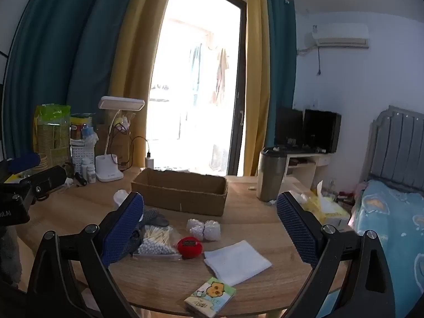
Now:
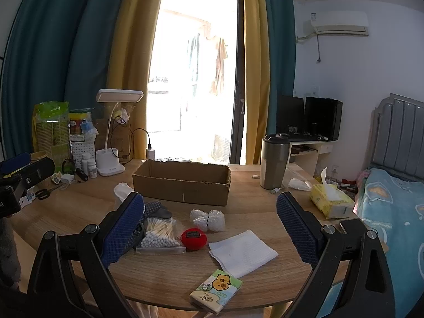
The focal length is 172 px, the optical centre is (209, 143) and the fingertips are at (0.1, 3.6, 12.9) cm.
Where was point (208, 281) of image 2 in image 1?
[202, 288]
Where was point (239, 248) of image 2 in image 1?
[234, 257]
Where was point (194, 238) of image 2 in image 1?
[190, 246]
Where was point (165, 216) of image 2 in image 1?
[162, 224]
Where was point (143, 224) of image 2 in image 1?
[140, 231]
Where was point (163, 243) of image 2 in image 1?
[160, 250]
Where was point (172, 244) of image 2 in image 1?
[168, 251]
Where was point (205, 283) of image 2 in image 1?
[199, 290]
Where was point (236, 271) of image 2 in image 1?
[230, 280]
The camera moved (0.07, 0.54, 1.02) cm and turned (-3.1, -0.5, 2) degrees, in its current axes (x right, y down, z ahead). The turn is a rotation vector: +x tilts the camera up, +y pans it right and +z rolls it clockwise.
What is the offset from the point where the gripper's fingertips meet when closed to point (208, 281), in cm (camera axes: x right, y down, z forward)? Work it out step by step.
Match in image 1: (202, 288)
Lens distortion: too large to triangulate
Estimated depth ~ 18.3 cm
Right of the camera ~ -0.2 cm
Down from the camera ~ 19.1 cm
From the fingertips = (right, down, depth) - fingertips = (-0.2, 19.1, 18.3) - (0.1, 3.6, 12.9) = (-0.3, 15.5, 5.4) cm
Between the fingers? no
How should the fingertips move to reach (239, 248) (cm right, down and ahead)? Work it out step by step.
Match in image 1: (234, 257)
Lens distortion: too large to triangulate
Estimated depth ~ 26.8 cm
Right of the camera ~ 5.4 cm
Down from the camera ~ 19.0 cm
From the fingertips = (right, down, depth) - fingertips = (5.4, 19.0, 26.8) - (0.1, 3.6, 12.9) = (5.3, 15.4, 13.9) cm
Between the fingers? no
